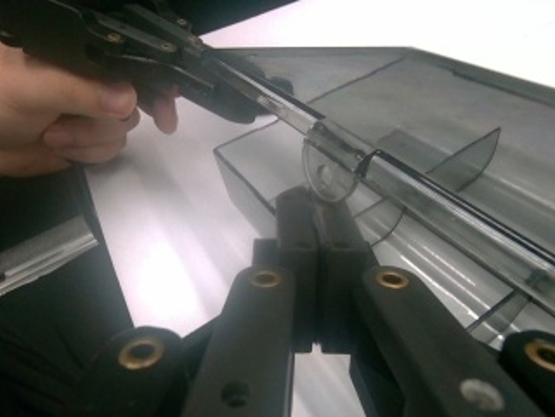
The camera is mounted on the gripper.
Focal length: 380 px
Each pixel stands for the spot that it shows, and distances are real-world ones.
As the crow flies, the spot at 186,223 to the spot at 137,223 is 0.032m.
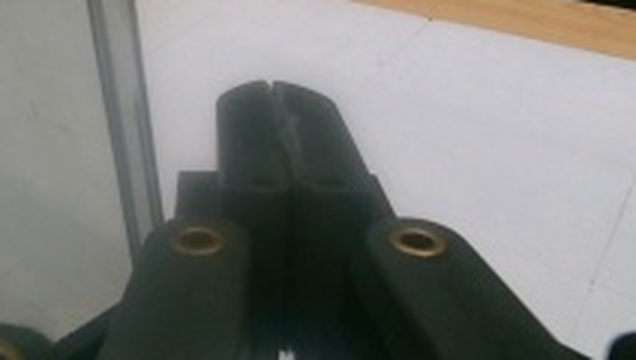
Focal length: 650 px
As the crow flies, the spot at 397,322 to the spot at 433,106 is 0.252m.
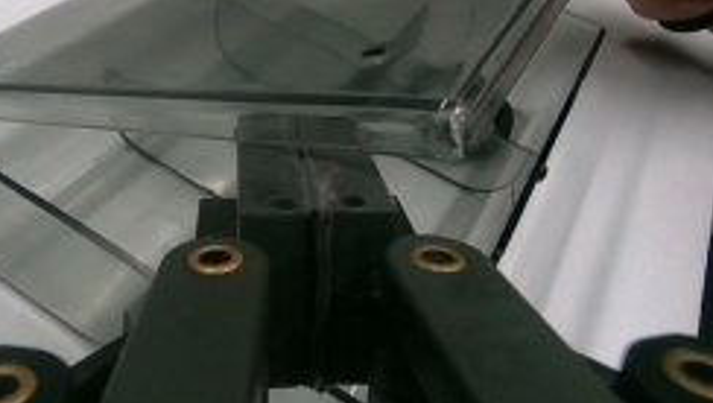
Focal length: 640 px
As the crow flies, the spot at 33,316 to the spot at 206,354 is 0.112m.
